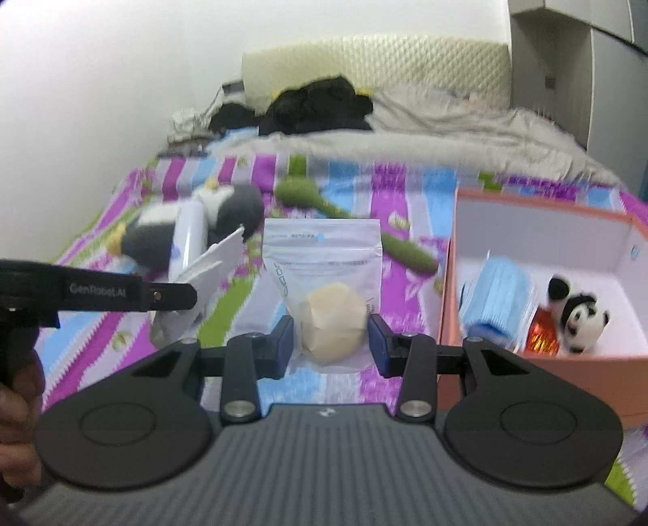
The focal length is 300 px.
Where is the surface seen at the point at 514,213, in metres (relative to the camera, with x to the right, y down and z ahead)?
(0.278, -0.059, 0.385)

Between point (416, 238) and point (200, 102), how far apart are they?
2.172m

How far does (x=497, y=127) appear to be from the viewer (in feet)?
2.783

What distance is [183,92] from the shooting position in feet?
5.848

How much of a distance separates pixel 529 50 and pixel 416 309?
7.027 ft

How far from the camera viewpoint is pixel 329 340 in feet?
0.488

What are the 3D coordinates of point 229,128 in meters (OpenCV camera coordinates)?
(-0.630, -0.792, 1.726)

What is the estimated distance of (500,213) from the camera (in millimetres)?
395

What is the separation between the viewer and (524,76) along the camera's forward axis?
145.4 cm

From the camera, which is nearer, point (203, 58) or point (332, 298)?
point (332, 298)

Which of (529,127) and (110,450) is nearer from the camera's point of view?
(110,450)

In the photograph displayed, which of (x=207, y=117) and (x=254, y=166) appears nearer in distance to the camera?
(x=254, y=166)

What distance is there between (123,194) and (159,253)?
60.1 centimetres

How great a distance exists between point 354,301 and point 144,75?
1.969 meters

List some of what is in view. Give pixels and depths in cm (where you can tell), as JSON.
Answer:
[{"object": "small panda plush", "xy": [581, 320], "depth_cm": 23.9}, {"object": "cream sponge", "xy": [330, 320], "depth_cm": 15.3}, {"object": "orange box", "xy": [594, 381]}]

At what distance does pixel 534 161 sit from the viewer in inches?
26.86

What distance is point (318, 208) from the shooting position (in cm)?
62.1

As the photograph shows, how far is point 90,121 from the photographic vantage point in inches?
40.04
